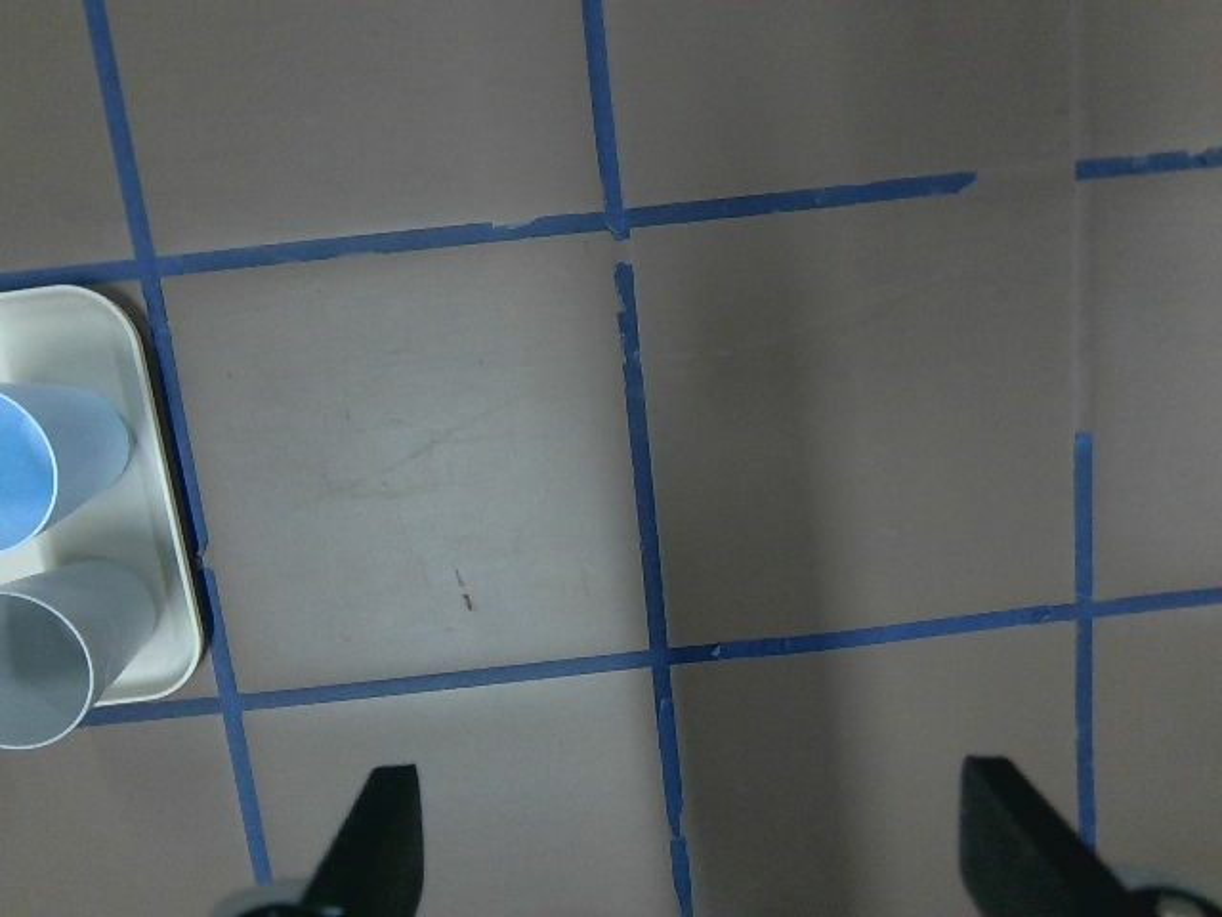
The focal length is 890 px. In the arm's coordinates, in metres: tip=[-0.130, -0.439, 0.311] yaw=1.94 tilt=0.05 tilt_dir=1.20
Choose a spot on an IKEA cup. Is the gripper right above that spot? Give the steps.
IKEA cup: at (65, 444)
Spot straight below the gripper: (622, 482)
Gap right in the image ≈ -0.250 m
Gap up in the image ≈ 0.036 m
Image right, in the arm's axes = (cos(yaw), sin(yaw)) = (cos(1.94), sin(1.94)) = (-0.361, 0.933)
Image up, in the arm's axes = (-sin(yaw), cos(yaw)) = (-0.933, -0.361)
Move = gap right × image right + gap up × image up = -0.250 × (-0.361, 0.933) + 0.036 × (-0.933, -0.361) = (0.057, -0.246) m
New position = tip + move = (-0.130, -0.439) + (0.057, -0.246) = (-0.073, -0.685) m
Distance to move = √(0.057² + (-0.246)²) = 0.253 m
Lined up (within 0.02 m)? 0.253 ≥ 0.02, so no
